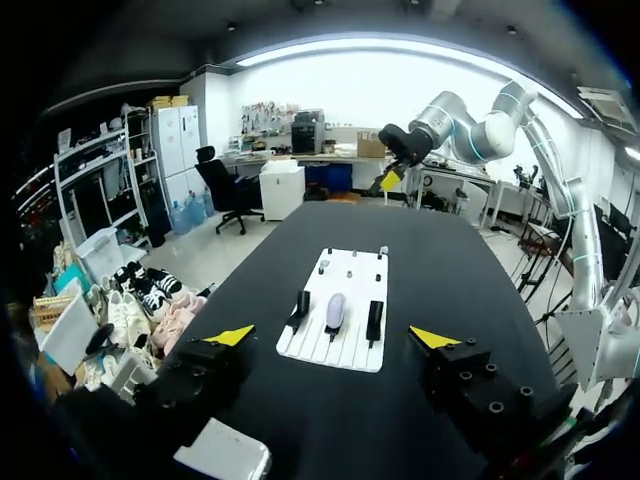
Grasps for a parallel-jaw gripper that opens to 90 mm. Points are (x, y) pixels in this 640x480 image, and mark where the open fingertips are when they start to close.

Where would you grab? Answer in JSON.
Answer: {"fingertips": [[321, 317], [350, 321]]}

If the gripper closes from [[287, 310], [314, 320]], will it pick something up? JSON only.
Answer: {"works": true}

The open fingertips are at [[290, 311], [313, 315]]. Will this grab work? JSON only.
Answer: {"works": true}

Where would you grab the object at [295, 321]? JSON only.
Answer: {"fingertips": [[289, 313], [312, 318]]}

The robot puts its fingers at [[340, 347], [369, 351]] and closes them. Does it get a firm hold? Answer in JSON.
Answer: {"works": false, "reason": "slips"}

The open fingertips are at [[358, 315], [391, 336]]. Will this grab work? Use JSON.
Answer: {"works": true}

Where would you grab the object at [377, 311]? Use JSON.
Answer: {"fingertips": [[359, 326], [386, 329]]}

